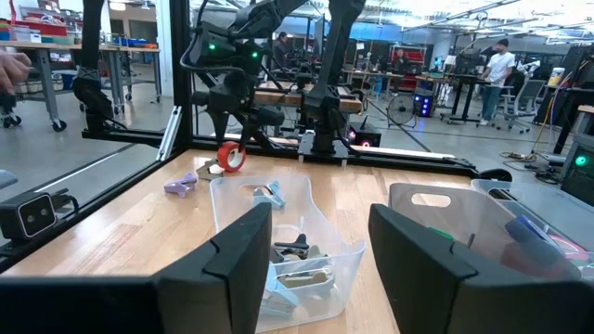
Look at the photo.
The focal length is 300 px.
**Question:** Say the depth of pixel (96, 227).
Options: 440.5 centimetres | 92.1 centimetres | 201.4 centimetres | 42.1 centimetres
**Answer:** 42.1 centimetres

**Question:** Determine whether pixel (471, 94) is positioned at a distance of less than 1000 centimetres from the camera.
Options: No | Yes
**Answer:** Yes

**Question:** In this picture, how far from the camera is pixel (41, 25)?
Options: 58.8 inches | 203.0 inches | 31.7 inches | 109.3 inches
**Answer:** 109.3 inches

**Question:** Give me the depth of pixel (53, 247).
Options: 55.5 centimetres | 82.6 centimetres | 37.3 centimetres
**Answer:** 37.3 centimetres

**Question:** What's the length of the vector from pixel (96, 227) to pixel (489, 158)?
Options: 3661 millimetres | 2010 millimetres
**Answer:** 3661 millimetres

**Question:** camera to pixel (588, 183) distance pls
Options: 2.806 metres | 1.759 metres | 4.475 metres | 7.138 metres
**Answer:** 2.806 metres

